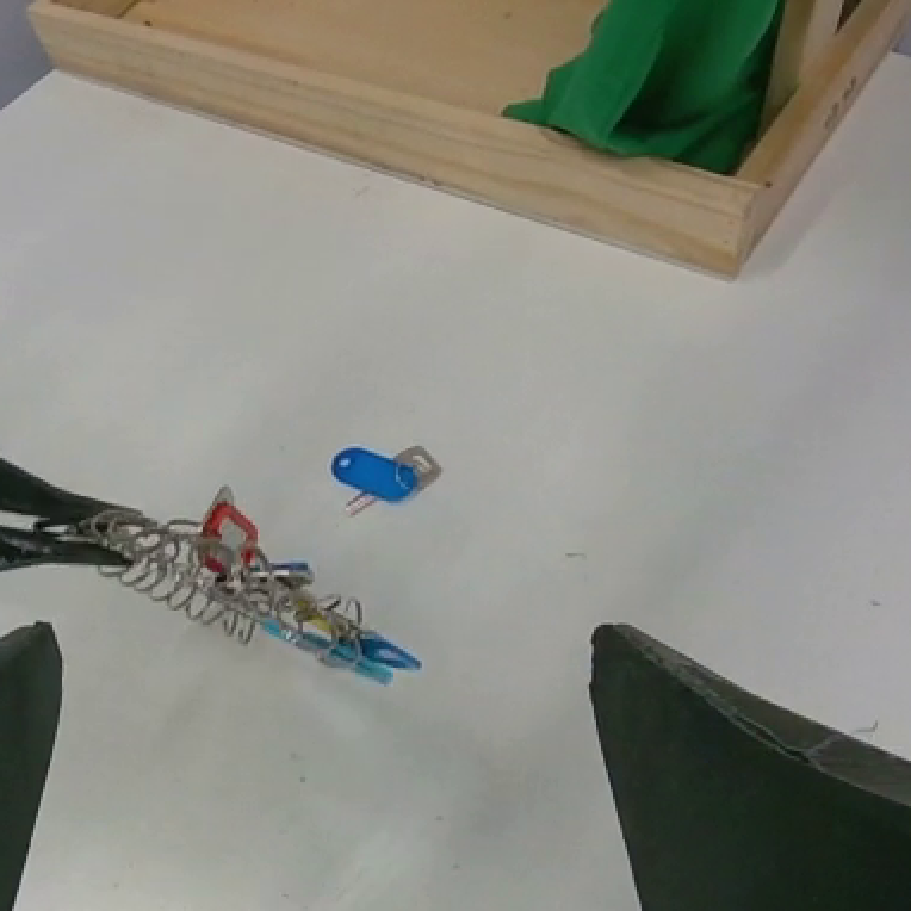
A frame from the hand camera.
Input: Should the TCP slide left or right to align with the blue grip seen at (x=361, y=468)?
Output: Hmm, right.
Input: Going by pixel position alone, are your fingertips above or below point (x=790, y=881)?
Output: The fingertips appear above point (x=790, y=881) in the 2D image.
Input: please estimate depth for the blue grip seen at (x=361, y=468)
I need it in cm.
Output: 48.2 cm, roughly.
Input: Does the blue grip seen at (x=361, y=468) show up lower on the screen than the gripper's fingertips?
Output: No.
